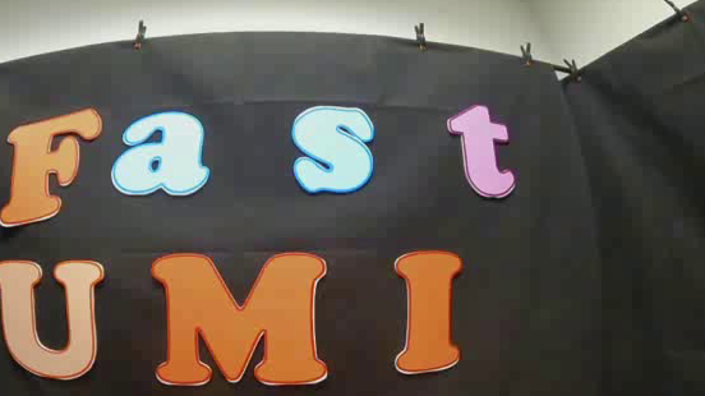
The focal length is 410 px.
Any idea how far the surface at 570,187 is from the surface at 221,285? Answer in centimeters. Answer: Close to 107.5 cm.
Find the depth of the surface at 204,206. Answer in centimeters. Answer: About 87.3 cm from the camera.
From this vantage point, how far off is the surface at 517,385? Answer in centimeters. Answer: The camera is 90.5 cm from the surface at 517,385.
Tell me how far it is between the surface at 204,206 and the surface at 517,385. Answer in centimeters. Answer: I'd say 93.3 cm.
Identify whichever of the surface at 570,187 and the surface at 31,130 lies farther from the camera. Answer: The surface at 570,187, I'd say.
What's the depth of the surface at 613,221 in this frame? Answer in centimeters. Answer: Approximately 115.2 cm.
